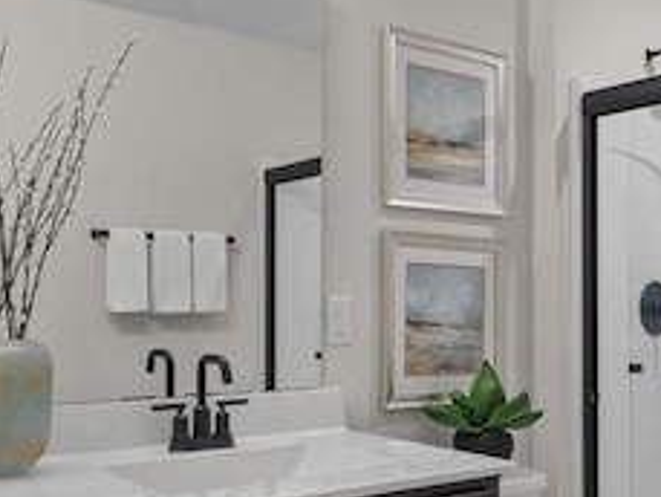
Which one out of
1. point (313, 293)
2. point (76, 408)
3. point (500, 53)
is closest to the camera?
point (76, 408)

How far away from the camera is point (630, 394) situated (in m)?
2.72

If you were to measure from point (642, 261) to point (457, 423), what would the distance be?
0.82 meters

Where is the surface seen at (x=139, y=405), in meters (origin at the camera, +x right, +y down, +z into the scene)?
(-0.40, 0.33, 1.91)

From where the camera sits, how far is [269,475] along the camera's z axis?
6.29ft

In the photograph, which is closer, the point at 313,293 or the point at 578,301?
the point at 313,293

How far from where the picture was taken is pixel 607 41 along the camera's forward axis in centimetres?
295

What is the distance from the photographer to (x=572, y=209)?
2.76 m

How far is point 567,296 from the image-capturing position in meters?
2.74

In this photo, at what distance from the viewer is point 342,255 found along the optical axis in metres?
2.30

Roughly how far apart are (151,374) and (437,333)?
86 cm

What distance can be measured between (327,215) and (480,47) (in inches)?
29.4

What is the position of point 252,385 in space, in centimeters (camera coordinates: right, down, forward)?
(-18, 32, 210)

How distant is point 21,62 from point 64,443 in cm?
76

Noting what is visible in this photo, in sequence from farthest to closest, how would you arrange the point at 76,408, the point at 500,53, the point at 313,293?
the point at 500,53, the point at 313,293, the point at 76,408

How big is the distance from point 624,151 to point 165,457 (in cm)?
164

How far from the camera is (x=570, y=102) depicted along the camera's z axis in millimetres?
2778

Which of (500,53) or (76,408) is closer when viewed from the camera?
(76,408)

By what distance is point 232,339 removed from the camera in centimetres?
207

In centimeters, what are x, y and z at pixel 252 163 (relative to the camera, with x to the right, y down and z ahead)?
(-18, -19, 214)

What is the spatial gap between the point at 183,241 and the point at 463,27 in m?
1.10

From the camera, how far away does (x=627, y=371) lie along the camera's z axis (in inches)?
107
